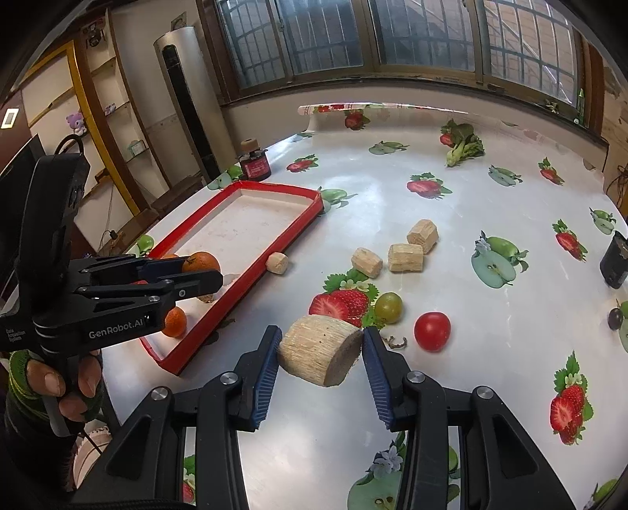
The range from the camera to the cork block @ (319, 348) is 10.2 cm.
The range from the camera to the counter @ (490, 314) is 19.2 cm.
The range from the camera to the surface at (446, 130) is 46.4 cm.
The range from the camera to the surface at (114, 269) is 14.1 cm.
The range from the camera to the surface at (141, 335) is 9.7 cm.
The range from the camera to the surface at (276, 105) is 147.7 cm.
